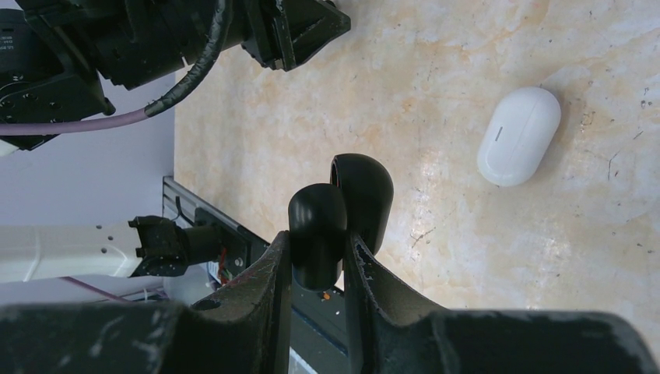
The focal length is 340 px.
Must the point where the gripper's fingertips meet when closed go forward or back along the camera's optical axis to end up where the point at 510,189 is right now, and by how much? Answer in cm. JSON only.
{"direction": "forward", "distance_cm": 9.5}

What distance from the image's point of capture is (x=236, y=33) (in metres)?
0.263

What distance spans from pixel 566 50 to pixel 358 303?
0.725ft

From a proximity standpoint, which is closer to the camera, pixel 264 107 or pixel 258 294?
pixel 258 294

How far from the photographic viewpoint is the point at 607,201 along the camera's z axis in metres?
0.204

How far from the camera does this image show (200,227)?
0.560m

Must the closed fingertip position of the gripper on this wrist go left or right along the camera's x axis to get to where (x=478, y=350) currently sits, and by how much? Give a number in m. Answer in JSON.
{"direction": "right", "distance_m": 0.018}

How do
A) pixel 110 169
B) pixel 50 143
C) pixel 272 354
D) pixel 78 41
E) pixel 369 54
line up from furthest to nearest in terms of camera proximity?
pixel 110 169
pixel 50 143
pixel 369 54
pixel 78 41
pixel 272 354

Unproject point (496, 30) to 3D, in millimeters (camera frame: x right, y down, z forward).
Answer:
(121, -115, 242)

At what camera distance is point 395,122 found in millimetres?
313

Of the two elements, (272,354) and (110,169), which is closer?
(272,354)

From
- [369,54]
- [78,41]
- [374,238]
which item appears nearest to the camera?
[374,238]

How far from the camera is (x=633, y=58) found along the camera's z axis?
191 millimetres

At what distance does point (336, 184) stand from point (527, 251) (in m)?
0.173

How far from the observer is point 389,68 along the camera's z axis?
1.026 feet

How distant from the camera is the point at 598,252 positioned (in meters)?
0.208

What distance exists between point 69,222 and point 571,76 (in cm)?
85.7

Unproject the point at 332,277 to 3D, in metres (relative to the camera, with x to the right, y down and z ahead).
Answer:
(0.001, 0.036, 0.139)

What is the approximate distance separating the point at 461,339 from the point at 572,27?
0.253 meters

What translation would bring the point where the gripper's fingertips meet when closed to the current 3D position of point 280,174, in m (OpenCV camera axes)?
(-0.063, -0.041, 0.303)

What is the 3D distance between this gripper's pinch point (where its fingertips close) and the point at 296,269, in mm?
20

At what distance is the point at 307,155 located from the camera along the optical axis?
40.9 centimetres

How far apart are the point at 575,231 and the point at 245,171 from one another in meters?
0.422

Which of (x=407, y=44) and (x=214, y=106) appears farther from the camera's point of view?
(x=214, y=106)

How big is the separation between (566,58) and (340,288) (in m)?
0.295

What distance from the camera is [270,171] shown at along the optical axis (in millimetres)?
470

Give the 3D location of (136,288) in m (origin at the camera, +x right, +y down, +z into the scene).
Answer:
(-0.471, 0.241, 0.812)
